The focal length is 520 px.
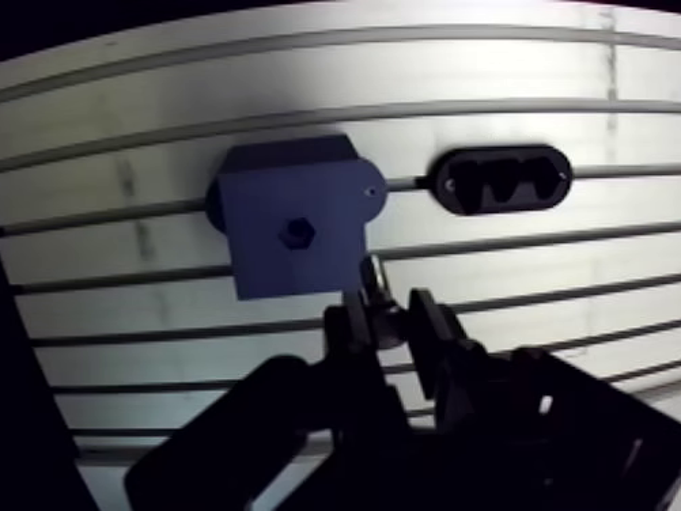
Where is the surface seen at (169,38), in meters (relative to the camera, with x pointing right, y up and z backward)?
(-0.105, 0.137, -0.294)

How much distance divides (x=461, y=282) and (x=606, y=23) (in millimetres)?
220

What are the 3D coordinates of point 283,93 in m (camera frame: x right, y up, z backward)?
(-0.035, 0.102, -0.315)

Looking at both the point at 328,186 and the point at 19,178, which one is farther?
the point at 19,178

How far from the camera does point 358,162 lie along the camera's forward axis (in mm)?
265

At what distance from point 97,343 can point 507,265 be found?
324 mm

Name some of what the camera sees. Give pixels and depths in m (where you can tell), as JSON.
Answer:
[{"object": "silver table", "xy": [619, 83], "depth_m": 0.326}, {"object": "blue block", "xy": [264, 256], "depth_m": 0.282}, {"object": "grey bolt", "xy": [371, 279]}, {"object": "black holder", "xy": [502, 178], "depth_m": 0.319}]

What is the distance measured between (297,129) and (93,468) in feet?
1.170

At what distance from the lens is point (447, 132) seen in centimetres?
33.4

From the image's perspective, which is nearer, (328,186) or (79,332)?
(328,186)

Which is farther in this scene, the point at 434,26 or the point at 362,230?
the point at 434,26

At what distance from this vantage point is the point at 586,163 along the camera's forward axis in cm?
34.8

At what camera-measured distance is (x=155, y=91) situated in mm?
306

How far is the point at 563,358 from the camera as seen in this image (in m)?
0.418

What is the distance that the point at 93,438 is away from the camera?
420 mm

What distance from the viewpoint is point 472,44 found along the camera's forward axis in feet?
1.019

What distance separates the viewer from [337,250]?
0.931 feet

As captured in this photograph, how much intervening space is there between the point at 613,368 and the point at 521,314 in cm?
13.1
